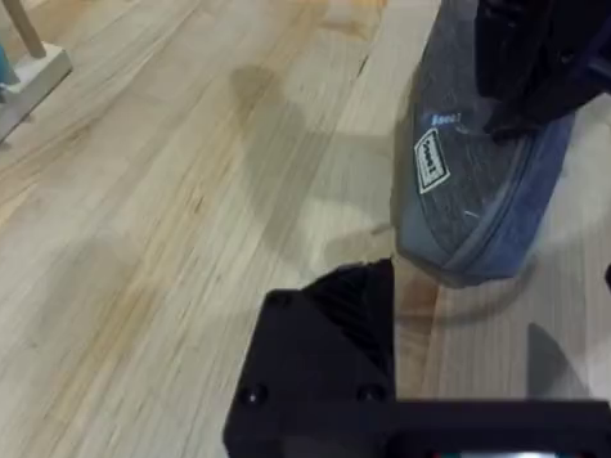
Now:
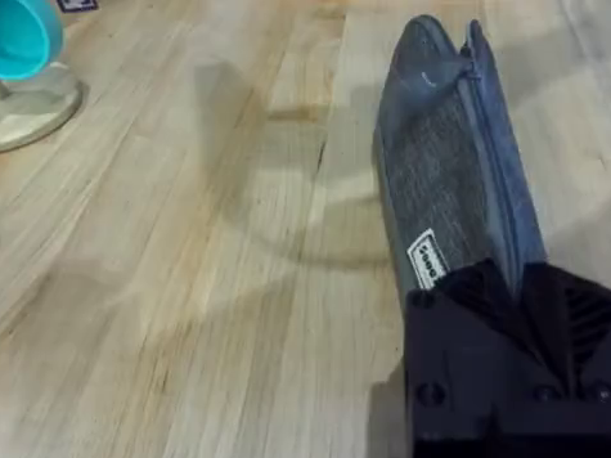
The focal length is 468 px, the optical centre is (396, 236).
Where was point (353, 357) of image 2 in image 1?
[359, 224]
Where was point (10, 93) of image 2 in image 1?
out of view
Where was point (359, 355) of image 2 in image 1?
[365, 224]
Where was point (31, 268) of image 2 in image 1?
[98, 95]
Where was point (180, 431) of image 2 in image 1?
[205, 243]
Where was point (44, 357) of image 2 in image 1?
[100, 163]
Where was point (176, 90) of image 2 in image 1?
out of view
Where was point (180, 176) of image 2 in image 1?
[236, 54]
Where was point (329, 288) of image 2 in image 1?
[349, 169]
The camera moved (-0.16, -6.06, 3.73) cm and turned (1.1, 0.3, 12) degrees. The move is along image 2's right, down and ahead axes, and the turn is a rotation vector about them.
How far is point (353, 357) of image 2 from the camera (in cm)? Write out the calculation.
In image 1: (359, 224)
Lens distortion: small
Without the rotation = (359, 224) rotated by (-1.1, -0.3, -12) degrees = (356, 241)
Parallax in y = 241 - 357 = -116 px
Pixels from centre = 241 - 236 = 5 px
Depth = (focal length * move down - pixels from centre * move ahead) / parallax = (468 * (-6.06) - 5 * 3.73) / (-116) = (-2836.08 - 18.65) / (-116) = -2854.73 / (-116) = 24.6 cm
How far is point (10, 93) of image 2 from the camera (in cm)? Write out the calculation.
In image 1: out of view, so can't triangulate
Estimated depth: about 32.8 cm
